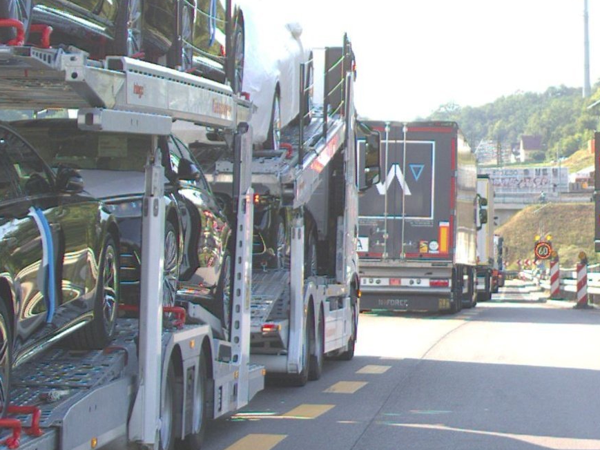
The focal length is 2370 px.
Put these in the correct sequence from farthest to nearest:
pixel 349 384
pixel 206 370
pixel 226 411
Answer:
pixel 349 384 > pixel 226 411 > pixel 206 370

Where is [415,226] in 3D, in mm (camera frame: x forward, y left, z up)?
(49105, -2414, -39)

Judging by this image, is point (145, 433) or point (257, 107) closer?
point (145, 433)

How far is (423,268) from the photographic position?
49.4m

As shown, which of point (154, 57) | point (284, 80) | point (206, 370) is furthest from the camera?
point (284, 80)

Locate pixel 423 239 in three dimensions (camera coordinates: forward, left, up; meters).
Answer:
(49.10, -2.56, -0.29)

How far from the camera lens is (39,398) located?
1223cm

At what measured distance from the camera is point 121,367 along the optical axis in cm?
1327

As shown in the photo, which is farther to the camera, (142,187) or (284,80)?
(284,80)

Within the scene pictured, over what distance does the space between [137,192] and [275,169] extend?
6.34m

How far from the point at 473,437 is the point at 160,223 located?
498 centimetres

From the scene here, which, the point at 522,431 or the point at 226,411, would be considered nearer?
the point at 226,411

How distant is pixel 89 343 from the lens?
13.5 metres

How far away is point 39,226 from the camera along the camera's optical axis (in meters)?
11.8

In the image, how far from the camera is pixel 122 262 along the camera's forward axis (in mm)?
13745

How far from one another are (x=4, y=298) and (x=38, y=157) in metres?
6.27

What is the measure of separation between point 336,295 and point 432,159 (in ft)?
84.2

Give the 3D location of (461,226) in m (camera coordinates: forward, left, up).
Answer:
(48.74, -3.33, -0.04)

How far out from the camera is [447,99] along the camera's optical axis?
161ft

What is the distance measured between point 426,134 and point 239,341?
3139cm

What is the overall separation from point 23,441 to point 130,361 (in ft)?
9.23

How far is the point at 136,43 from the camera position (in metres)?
13.9

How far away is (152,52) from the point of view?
1426 centimetres
